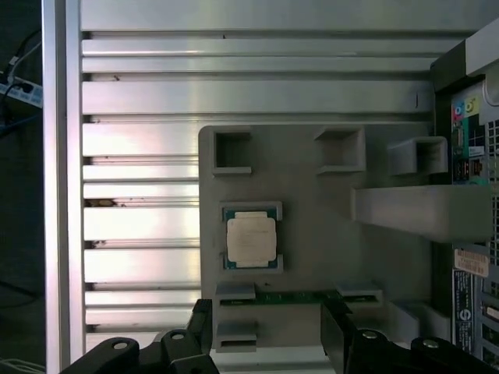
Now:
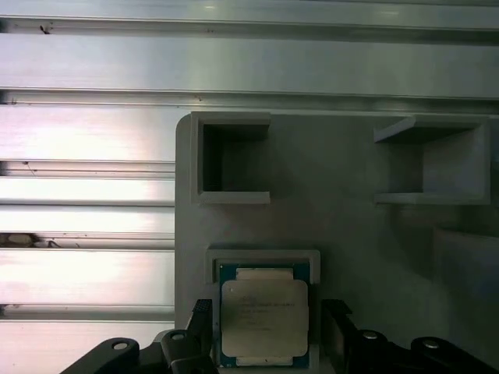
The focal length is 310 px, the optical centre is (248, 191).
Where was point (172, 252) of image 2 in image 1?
[197, 207]
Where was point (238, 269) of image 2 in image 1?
[236, 213]
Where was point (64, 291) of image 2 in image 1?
[132, 232]
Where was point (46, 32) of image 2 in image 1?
[118, 79]
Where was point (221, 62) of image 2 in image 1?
[223, 95]
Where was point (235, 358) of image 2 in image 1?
[235, 263]
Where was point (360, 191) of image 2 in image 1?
[306, 168]
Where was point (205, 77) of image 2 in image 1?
[214, 104]
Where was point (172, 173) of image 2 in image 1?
[197, 161]
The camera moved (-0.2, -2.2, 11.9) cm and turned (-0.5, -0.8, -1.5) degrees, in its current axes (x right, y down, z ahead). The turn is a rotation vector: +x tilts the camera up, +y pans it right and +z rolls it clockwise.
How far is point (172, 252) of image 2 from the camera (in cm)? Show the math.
Same point in image 1: (197, 207)
Lens distortion: small
With the camera's turn undone = (197, 207) rotated by (0.5, 0.8, 1.5) degrees = (201, 203)
Shift in y = 203 - 252 = -49 px
Pixels from centre = 203 - 191 = 12 px
Depth = (focal length * move down - pixels from centre * move ahead) / shift = (310 * (-2.2) - 12 * 11.9) / (-49) = (-682 - 142.8) / (-49) = -824.8 / (-49) = 16.8 cm
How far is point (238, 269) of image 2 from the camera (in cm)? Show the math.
Same point in image 1: (236, 213)
Lens distortion: small
With the camera's turn undone = (236, 213) rotated by (0.5, 0.8, 1.5) degrees = (240, 210)
Shift in y = 210 - 269 = -59 px
Pixels from centre = 210 - 191 = 19 px
Depth = (focal length * move down - pixels from centre * move ahead) / shift = (310 * (-2.2) - 19 * 11.9) / (-59) = (-682 - 226.1) / (-59) = -908.1 / (-59) = 15.4 cm
